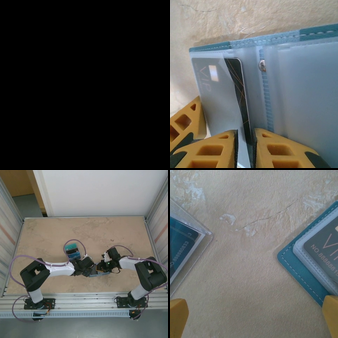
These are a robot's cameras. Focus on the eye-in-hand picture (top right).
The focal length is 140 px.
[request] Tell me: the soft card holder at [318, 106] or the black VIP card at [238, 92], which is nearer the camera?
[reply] the soft card holder
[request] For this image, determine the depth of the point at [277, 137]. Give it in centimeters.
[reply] ~7.8 cm
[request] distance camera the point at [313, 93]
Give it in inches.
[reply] ~2.5 in
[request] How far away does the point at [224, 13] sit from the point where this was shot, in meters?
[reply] ~0.089 m
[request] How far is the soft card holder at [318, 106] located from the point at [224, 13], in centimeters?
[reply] ~7.6 cm
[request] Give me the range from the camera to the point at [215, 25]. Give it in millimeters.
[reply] ~98 mm
